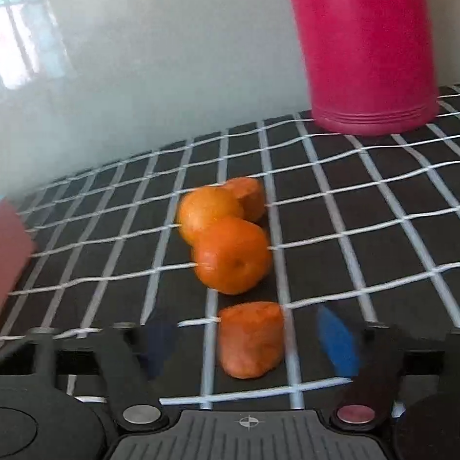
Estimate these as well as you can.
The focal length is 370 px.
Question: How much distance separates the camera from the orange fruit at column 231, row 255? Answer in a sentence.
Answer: Measured from the camera, the orange fruit at column 231, row 255 is 17.6 cm away.

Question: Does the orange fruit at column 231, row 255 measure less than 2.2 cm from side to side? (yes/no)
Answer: No.

